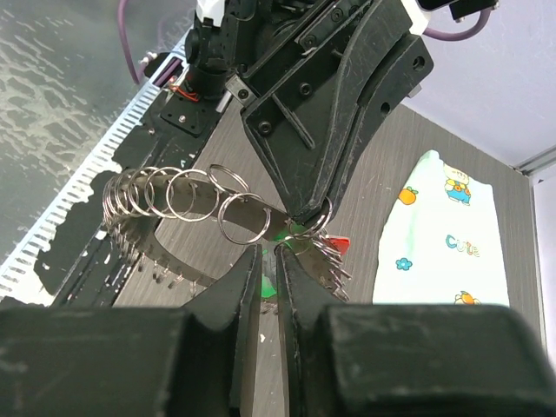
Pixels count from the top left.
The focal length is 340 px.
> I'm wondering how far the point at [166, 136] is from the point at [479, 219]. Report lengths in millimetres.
Approx. 619 mm.
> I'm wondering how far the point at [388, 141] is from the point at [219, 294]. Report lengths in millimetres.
Approx. 683 mm.
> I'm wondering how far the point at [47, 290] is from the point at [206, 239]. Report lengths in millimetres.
Approx. 199 mm.
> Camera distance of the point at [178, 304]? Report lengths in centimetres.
Approx. 43.9 cm.
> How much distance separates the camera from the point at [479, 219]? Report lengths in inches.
Approx. 27.0 in.
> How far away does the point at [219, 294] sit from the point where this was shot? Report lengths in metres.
Approx. 0.091 m.
